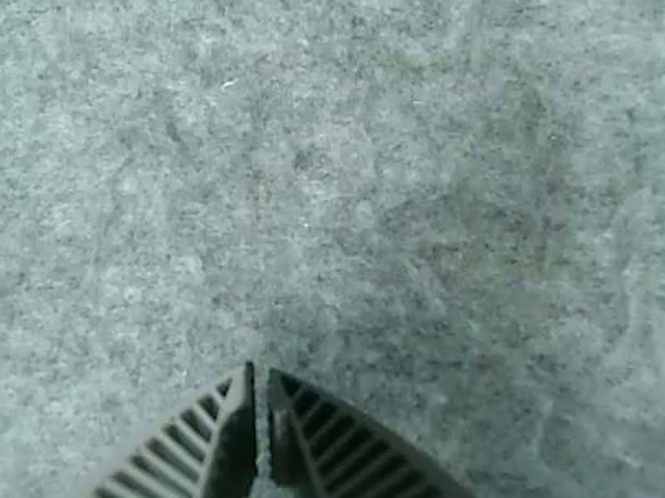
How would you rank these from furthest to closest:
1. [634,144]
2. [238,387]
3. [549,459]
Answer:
[634,144], [549,459], [238,387]

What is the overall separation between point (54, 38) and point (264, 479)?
0.119 metres

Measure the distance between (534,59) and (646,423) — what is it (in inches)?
3.46

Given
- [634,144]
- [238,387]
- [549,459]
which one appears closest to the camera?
[238,387]

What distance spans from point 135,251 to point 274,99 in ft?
0.162

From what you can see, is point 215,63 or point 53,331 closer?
point 53,331

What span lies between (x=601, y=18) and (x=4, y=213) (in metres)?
0.151

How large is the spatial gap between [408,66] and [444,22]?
1.5 centimetres

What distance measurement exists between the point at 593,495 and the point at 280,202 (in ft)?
0.299

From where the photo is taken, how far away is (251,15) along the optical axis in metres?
0.187

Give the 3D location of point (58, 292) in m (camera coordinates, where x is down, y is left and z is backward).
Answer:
(0.010, 0.061, -0.164)

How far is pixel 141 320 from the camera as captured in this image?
6.39 inches

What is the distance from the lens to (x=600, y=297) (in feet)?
0.536

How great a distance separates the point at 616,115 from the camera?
177 mm

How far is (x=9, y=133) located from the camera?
177 millimetres

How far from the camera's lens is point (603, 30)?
0.185m

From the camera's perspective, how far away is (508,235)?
0.551ft

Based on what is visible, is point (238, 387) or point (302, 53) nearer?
point (238, 387)

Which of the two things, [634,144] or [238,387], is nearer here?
[238,387]

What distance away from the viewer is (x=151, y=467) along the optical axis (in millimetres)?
102

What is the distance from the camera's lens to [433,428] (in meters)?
0.155

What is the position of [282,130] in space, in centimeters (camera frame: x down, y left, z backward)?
(-2.8, 1.2, -17.7)

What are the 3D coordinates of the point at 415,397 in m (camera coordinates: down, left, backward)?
(0.031, -0.018, -0.157)
